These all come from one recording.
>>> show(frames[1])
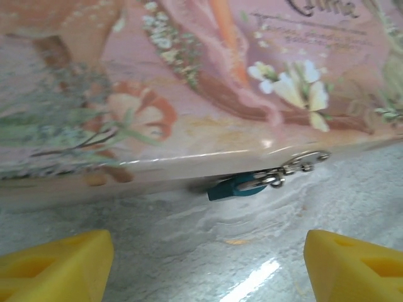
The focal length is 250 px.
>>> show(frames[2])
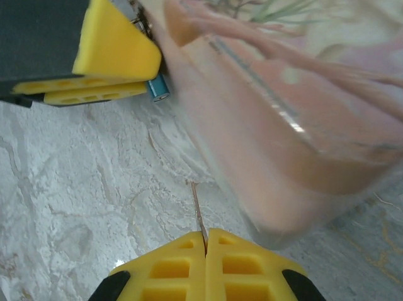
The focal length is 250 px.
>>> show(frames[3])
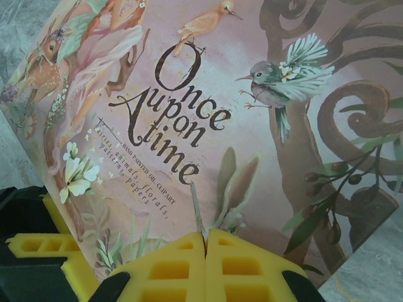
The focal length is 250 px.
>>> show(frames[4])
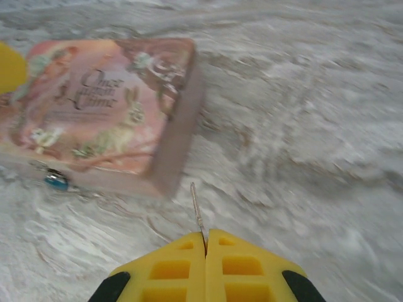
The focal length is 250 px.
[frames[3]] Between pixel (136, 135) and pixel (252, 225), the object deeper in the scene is pixel (136, 135).
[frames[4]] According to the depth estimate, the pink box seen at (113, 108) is two hundred forty-eight millimetres from the camera.
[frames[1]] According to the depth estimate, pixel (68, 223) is one hundred twenty-two millimetres from the camera.
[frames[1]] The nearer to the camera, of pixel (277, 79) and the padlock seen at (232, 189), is pixel (277, 79).
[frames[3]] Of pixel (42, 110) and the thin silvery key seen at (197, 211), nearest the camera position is the thin silvery key seen at (197, 211).
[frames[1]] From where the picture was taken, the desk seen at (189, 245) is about one hundred forty-three millimetres away.
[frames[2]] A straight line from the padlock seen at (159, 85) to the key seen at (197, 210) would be one hundred one millimetres long.
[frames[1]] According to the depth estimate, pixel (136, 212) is one hundred thirty-seven millimetres from the camera.
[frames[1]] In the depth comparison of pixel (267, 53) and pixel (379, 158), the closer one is pixel (267, 53).
